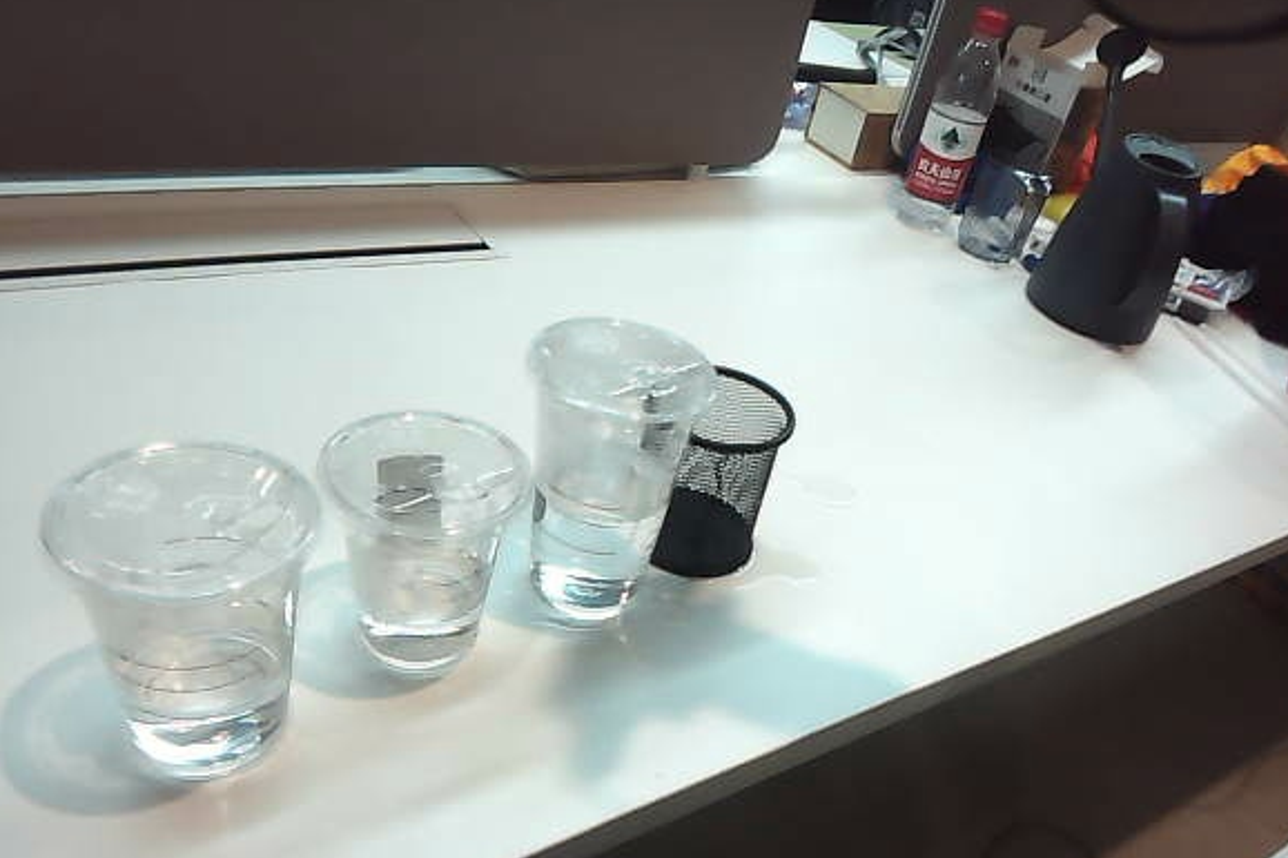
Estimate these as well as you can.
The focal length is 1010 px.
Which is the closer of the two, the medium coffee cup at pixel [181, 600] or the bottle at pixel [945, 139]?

The medium coffee cup

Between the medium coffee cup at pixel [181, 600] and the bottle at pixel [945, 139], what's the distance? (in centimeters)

103.6 cm

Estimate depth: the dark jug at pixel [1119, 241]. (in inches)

39.3 in

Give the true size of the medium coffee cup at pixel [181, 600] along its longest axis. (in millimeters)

136 mm

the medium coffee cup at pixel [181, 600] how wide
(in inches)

3.4 in

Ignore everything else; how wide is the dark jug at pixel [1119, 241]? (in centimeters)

11.7 cm

